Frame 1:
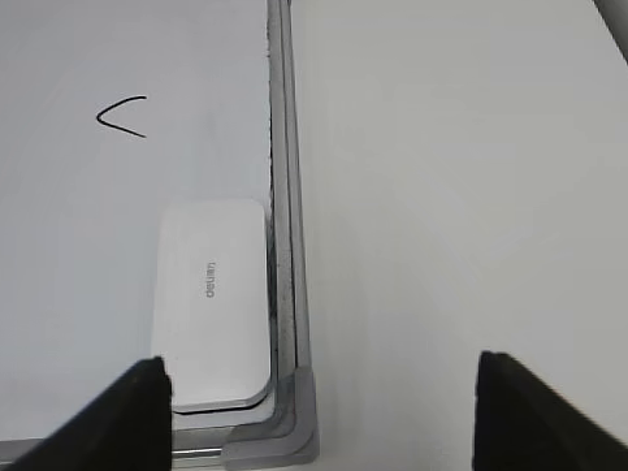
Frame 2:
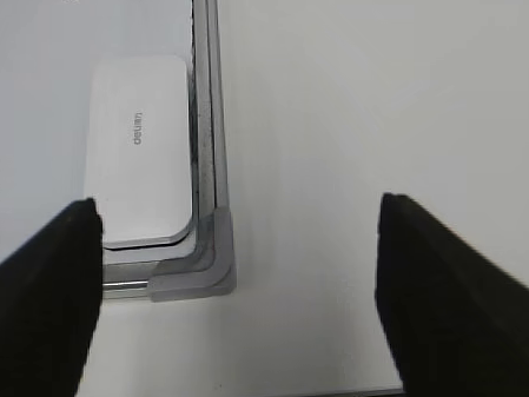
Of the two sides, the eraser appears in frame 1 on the left.
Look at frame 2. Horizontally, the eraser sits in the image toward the left.
